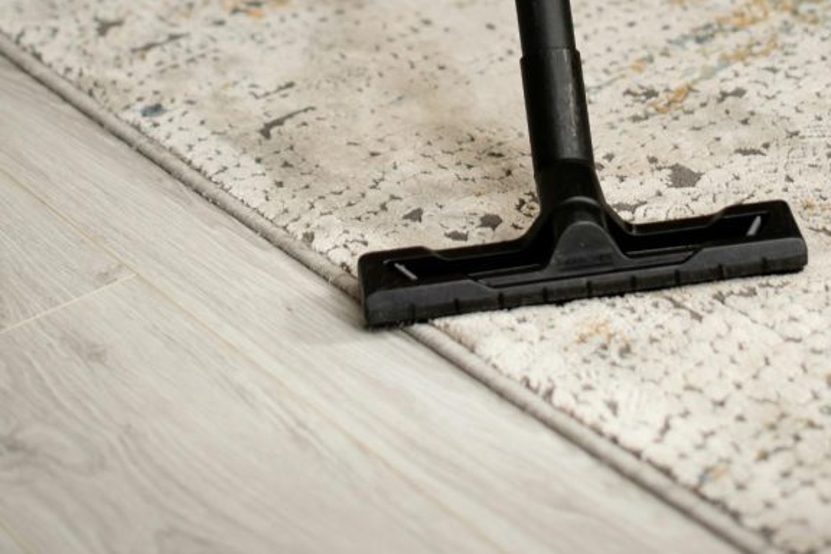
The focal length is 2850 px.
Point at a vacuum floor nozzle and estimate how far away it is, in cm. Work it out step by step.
Position in the image: (580, 260)
Edges: (364, 290), (798, 232)
Size in the image = √((798 − 364)² + (290 − 232)²) = 438 px
Physical size ≈ 28.9 cm
Distance = focal length × physical size / size in the image = 2850 × 28.9 / 438 = 188.0 cm
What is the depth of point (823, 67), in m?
2.098
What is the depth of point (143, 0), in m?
2.272
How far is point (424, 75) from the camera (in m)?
2.134
